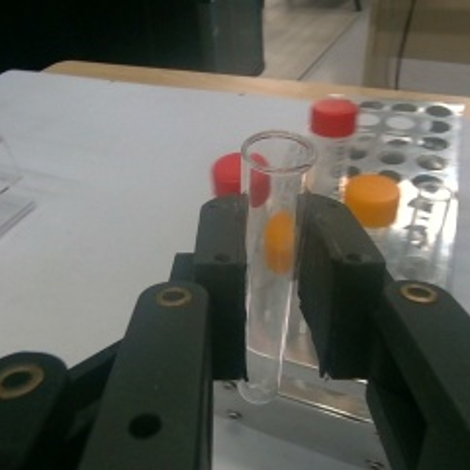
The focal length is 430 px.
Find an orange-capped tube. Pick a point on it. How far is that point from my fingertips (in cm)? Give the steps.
Where the fingertips would meet: pixel (274, 259), depth ≈ 11.2 cm
Orange-capped tube: pixel (371, 198), depth ≈ 14.9 cm
Ahead = object depth − fingertip depth = 14.9 − 11.2 = 3.7 cm
Right of the fingertips ≈ 3.7 cm
Down from the fingertips ≈ -1.9 cm
Total distance = √(ahead² + right² + down²) = √(3.7² + 3.7² + (-1.9)²) = 5.6 cm
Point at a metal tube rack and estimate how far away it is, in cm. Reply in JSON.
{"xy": [441, 147], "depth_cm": 26.9}
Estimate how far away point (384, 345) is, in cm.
7.5
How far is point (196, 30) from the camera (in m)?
1.55
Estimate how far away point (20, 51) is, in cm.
108.1
